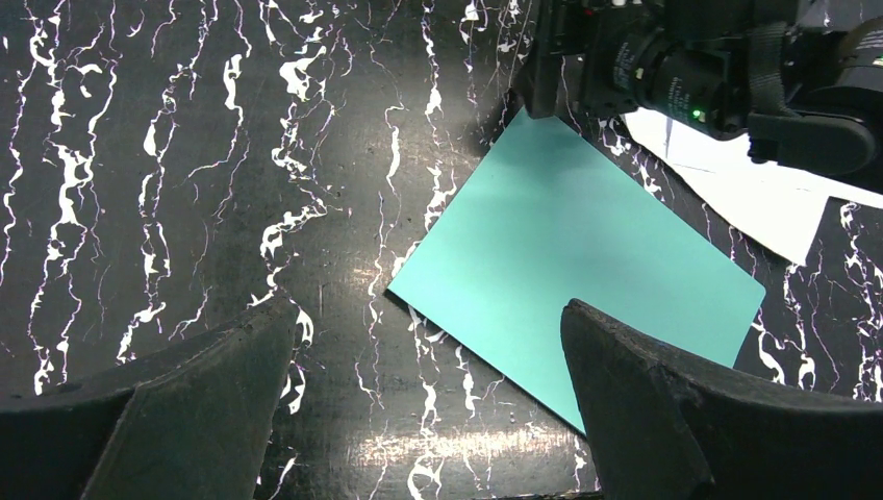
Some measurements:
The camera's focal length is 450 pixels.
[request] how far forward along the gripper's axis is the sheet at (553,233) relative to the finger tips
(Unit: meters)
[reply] approximately 0.198 meters
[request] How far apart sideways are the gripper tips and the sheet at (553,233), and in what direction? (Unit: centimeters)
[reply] 11.3 centimeters to the right
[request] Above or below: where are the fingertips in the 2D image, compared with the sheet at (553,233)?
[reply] below
